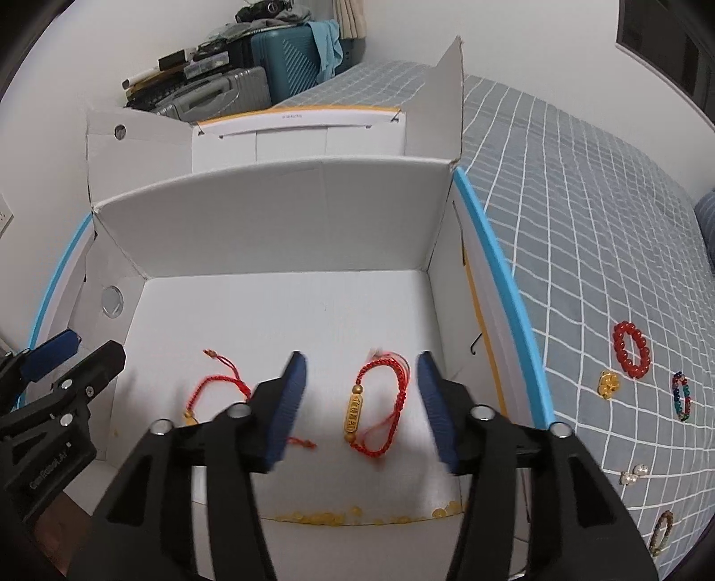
How far does the camera sit from the spot at column 288, row 334? -> 8.8 inches
How far does the camera sit from the spot at column 299, row 195? -> 7.4 inches
How far does the camera sit from the spot at column 406, row 235? -> 8.8 inches
How far does the camera sit from the spot at column 490, row 179? -> 15.5 inches
How far does the camera sit from the spot at column 246, row 305? -> 9.4 inches
How far does the camera sit from the spot at column 379, row 240? -> 9.0 inches
distance camera the spot at column 315, row 345 -> 8.6 inches
Based on this photo, what's the distance between the spot at column 246, row 305 and the spot at column 315, row 345? -> 3.1 inches
